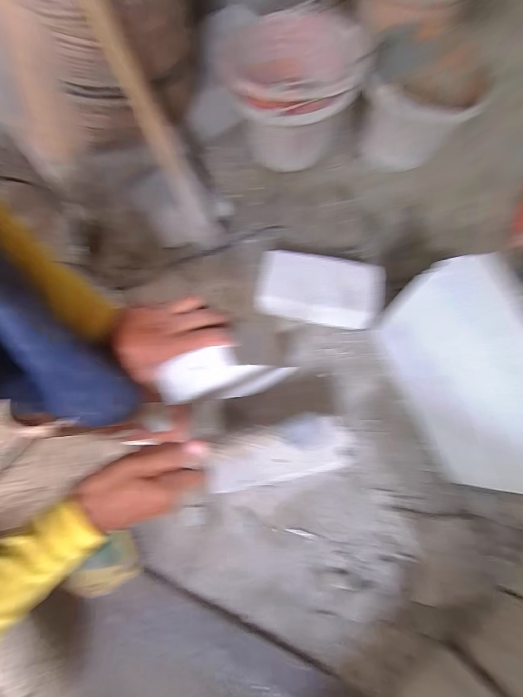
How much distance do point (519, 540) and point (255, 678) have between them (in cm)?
43.9

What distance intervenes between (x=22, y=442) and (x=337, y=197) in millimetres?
778

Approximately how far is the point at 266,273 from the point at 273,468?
1.042ft

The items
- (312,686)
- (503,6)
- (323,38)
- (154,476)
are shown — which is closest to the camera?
(154,476)

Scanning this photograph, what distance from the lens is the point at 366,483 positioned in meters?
0.511

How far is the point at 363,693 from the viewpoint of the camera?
1.392ft

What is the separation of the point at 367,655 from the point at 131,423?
47.3cm

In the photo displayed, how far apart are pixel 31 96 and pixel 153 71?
22.3cm

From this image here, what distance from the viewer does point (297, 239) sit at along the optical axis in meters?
0.663

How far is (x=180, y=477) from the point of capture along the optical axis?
316 millimetres

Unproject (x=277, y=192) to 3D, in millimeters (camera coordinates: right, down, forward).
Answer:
(38, -352, 705)

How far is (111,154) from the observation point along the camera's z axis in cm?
62.8

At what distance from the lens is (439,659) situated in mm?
410

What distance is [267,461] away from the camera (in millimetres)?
429

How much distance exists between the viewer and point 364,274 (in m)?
0.544

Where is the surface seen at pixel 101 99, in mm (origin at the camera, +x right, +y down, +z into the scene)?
(-252, -392, 502)

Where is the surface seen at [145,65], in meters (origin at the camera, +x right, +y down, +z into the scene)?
(-0.171, -0.418, 0.470)

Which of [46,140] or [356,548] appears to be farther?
[46,140]

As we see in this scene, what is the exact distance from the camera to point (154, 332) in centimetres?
36.5

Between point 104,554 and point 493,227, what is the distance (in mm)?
951

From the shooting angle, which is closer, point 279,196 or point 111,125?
point 111,125

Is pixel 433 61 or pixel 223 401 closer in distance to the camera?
pixel 223 401

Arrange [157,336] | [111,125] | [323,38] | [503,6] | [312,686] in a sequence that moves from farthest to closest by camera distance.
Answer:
[503,6] > [323,38] > [111,125] > [312,686] > [157,336]
